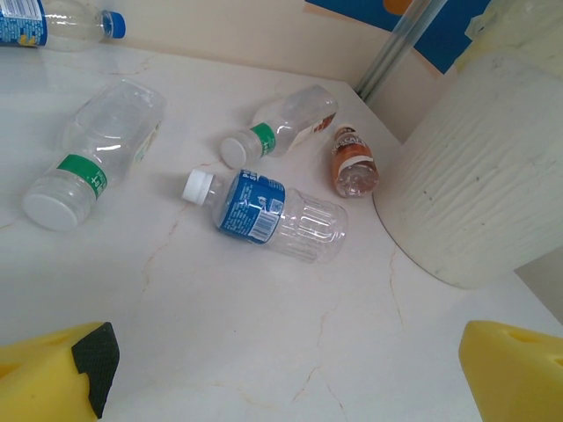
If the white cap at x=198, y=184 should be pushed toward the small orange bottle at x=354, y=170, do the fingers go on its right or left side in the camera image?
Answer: left
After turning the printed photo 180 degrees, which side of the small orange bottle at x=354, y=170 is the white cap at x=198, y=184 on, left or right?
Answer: right
